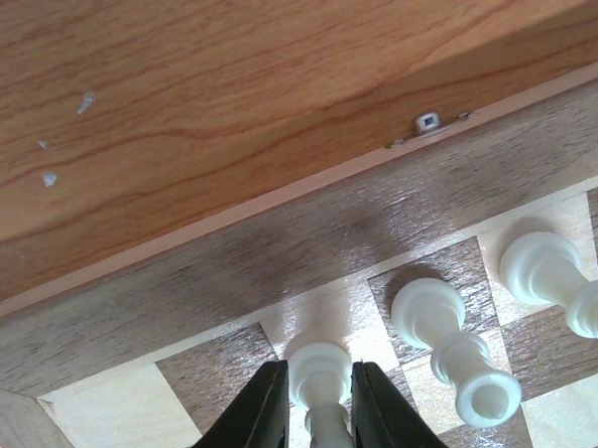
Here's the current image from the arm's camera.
> gap between jaw tips and the small metal clasp at [429, 122]? [cm]
7.7 centimetres.
